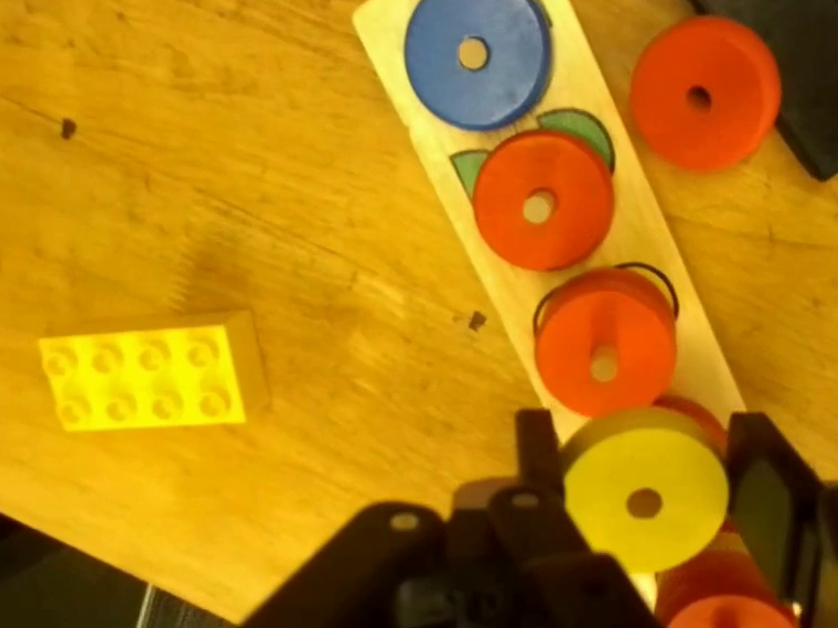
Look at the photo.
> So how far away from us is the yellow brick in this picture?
0.248 meters
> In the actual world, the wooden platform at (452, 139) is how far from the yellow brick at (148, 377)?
0.119 meters
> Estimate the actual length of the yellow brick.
0.066 meters
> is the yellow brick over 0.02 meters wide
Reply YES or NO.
YES
